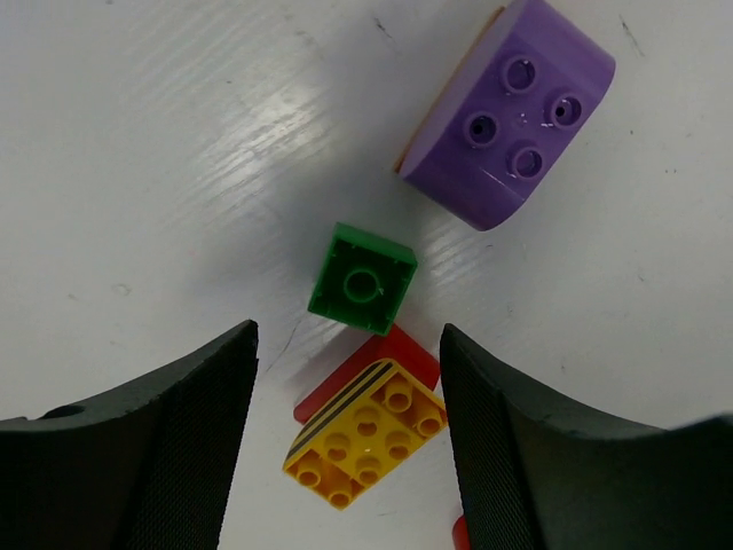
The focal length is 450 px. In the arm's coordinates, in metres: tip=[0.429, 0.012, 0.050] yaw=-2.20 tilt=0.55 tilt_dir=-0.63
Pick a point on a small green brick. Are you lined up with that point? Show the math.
Small green brick: pixel (362, 275)
Spot straight below the gripper: (349, 309)
Gap right in the image ≈ 0.005 m
Gap up in the image ≈ 0.012 m
Image right, in the arm's axes = (cos(yaw), sin(yaw)) = (cos(-2.20), sin(-2.20)) = (-0.589, -0.808)
Image up, in the arm's axes = (-sin(yaw), cos(yaw)) = (0.808, -0.589)
Move = gap right × image right + gap up × image up = 0.005 × (-0.589, -0.808) + 0.012 × (0.808, -0.589) = (0.007, -0.011) m
Goal = tip + move = (0.429, 0.012) + (0.007, -0.011) = (0.436, 0.001) m
Distance to move = √(0.007² + (-0.011)²) = 0.013 m
Lined up (within 0.02 m)? 0.013 < 0.02, so yes
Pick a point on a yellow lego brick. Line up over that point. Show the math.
Yellow lego brick: pixel (367, 437)
Spot straight below the gripper: (349, 309)
Gap right in the image ≈ 0.007 m
Gap up in the image ≈ -0.042 m
Image right, in the arm's axes = (cos(yaw), sin(yaw)) = (cos(-2.20), sin(-2.20)) = (-0.589, -0.808)
Image up, in the arm's axes = (-sin(yaw), cos(yaw)) = (0.808, -0.589)
Move = gap right × image right + gap up × image up = 0.007 × (-0.589, -0.808) + (-0.042) × (0.808, -0.589) = (-0.038, 0.019) m
Goal = tip + move = (0.429, 0.012) + (-0.038, 0.019) = (0.391, 0.031) m
Distance to move = √((-0.038)² + 0.019²) = 0.042 m
Lined up before the move (within 0.02 m)? 0.042 ≥ 0.02, so no
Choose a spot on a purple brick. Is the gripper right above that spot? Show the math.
Purple brick: pixel (506, 115)
Spot straight below the gripper: (349, 309)
Gap right in the image ≈ 0.044 m
Gap up in the image ≈ 0.069 m
Image right, in the arm's axes = (cos(yaw), sin(yaw)) = (cos(-2.20), sin(-2.20)) = (-0.589, -0.808)
Image up, in the arm's axes = (-sin(yaw), cos(yaw)) = (0.808, -0.589)
Move = gap right × image right + gap up × image up = 0.044 × (-0.589, -0.808) + 0.069 × (0.808, -0.589) = (0.030, -0.076) m
Goal = tip + move = (0.429, 0.012) + (0.030, -0.076) = (0.459, -0.064) m
Distance to move = √(0.030² + (-0.076)²) = 0.082 m
Lined up (within 0.02 m)? 0.082 ≥ 0.02, so no
